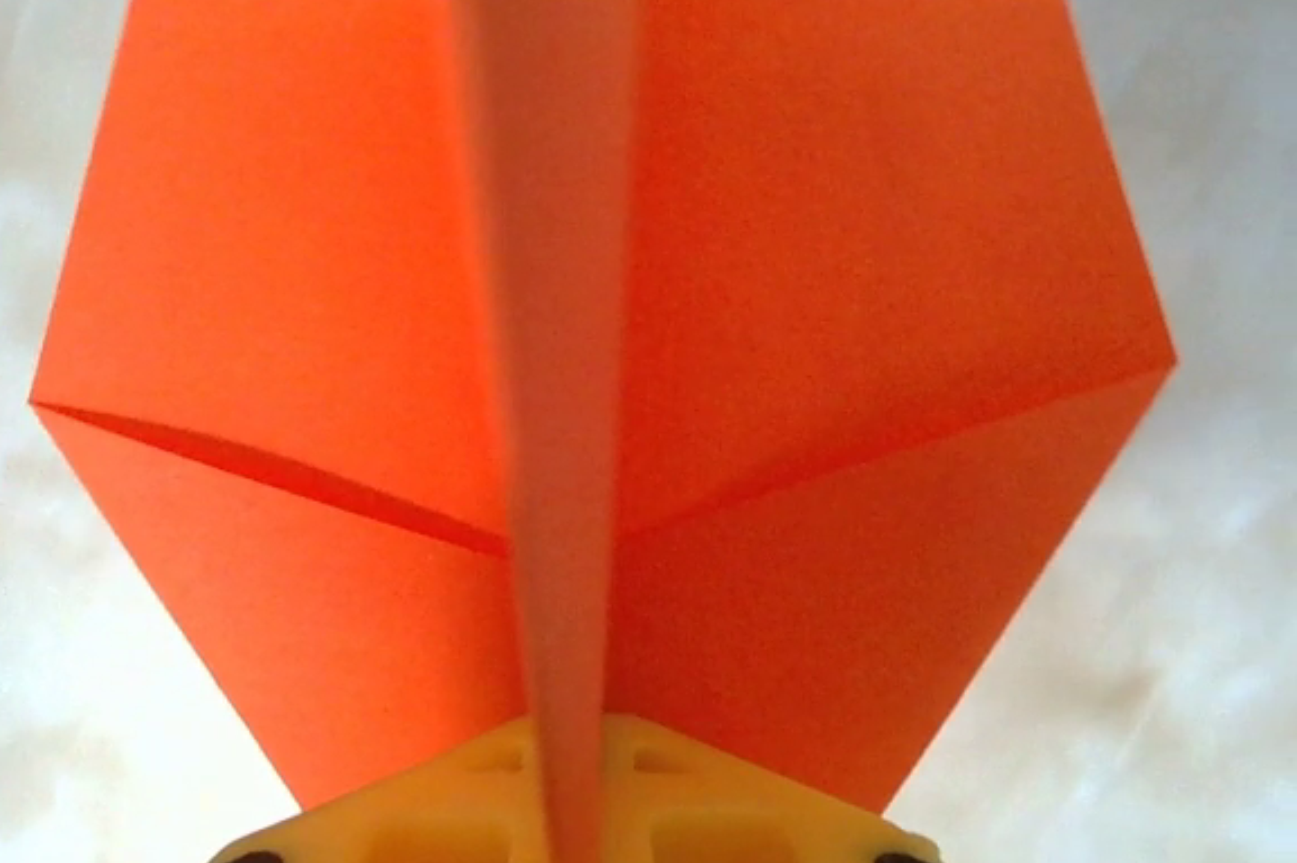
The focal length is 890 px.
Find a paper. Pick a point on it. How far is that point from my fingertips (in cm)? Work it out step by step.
Where the fingertips would meet: pixel (584, 759), depth ≈ 9.3 cm
Paper: pixel (740, 282), depth ≈ 6.7 cm
Ahead = object depth - fingertip depth = 6.7 - 9.3 = -2.6 cm
Right of the fingertips ≈ 1.2 cm
Down from the fingertips ≈ -4.6 cm
Distance = sqrt(ahead^2 + right^2 + down^2) = sqrt((-2.6)^2 + 1.2^2 + (-4.6)^2) = 5.4 cm
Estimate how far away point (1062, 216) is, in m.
0.07
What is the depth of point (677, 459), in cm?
6.8
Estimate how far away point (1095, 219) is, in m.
0.07
